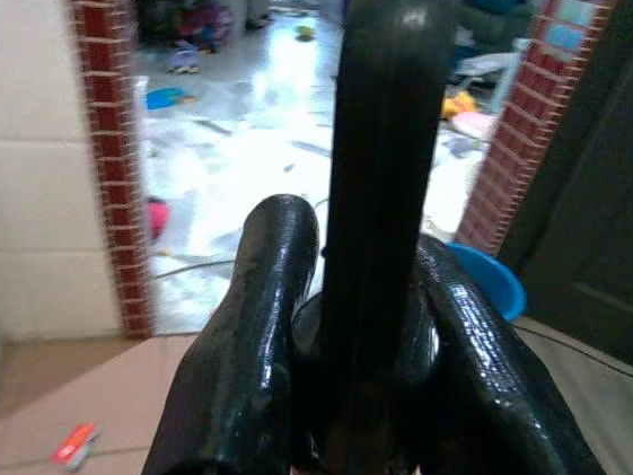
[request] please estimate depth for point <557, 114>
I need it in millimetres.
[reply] 1001 mm
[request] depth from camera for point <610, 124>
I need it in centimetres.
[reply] 99.5 cm
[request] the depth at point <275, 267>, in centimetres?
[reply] 7.0 cm
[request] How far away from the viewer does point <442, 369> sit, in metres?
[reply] 0.062 m
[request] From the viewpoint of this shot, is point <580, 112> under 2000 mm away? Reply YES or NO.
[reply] YES
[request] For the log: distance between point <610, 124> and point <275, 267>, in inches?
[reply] 45.4 in
